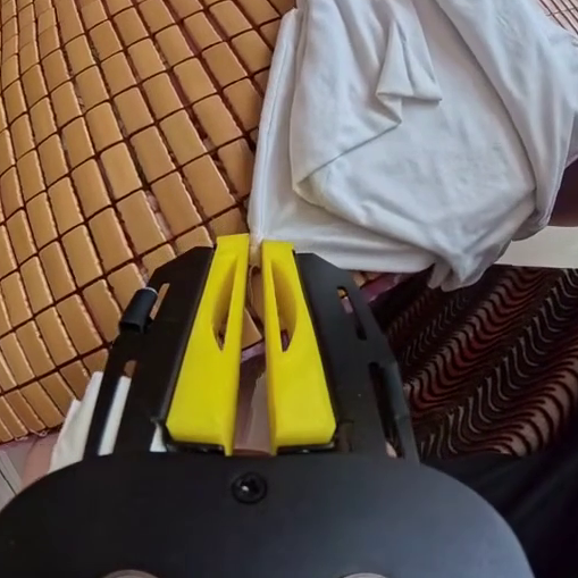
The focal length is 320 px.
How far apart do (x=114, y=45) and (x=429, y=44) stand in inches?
13.36

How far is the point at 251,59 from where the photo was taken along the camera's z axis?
25.0 cm

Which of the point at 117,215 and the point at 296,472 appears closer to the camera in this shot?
the point at 296,472

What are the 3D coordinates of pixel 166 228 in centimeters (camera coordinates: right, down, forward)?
(-10.4, -4.9, 25.4)

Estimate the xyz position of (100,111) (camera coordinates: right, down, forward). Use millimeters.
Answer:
(-185, -169, 245)

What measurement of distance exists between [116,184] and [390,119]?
251 mm

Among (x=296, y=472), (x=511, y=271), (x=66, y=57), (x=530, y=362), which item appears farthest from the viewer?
(x=511, y=271)

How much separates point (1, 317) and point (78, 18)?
363 millimetres

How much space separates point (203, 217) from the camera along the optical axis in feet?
0.835

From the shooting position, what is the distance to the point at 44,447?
0.267 metres

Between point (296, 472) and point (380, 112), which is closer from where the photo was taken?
point (296, 472)

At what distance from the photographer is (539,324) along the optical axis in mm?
381

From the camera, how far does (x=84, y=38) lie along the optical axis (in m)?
0.238

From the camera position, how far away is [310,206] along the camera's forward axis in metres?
0.252

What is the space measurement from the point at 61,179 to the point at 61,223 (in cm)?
4.4

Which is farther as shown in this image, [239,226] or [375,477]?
[239,226]

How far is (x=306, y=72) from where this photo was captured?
0.756 ft

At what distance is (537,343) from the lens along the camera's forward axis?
14.35 inches

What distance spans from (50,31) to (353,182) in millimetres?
413

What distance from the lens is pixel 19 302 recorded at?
0.254 meters

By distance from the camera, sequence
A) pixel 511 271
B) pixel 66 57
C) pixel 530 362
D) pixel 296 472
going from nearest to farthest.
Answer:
pixel 296 472, pixel 66 57, pixel 530 362, pixel 511 271

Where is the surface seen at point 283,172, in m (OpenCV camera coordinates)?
(-0.004, -0.094, 0.246)

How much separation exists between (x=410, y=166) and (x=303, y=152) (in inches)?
3.73
